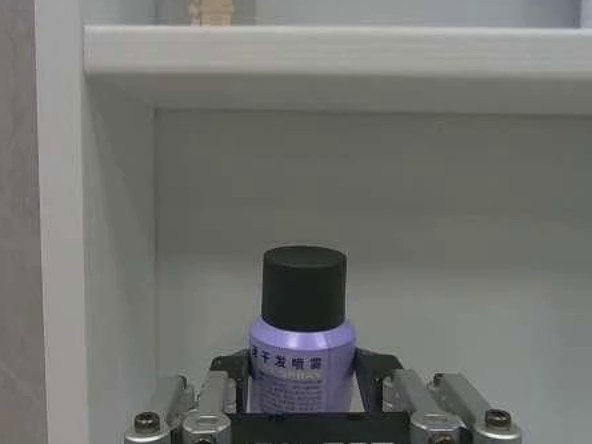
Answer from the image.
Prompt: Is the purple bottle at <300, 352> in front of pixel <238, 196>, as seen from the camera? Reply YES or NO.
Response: YES

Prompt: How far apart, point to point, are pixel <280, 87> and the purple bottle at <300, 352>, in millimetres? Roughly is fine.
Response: 107 millimeters

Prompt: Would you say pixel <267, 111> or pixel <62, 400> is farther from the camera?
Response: Pixel <267, 111>

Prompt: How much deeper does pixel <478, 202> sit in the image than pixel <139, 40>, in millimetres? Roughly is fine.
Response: 95 millimeters

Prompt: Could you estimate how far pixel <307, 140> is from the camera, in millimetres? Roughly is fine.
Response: 282 millimeters

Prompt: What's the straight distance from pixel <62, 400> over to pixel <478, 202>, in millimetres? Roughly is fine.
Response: 222 millimeters

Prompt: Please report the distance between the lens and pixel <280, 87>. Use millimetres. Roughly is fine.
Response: 218 millimeters

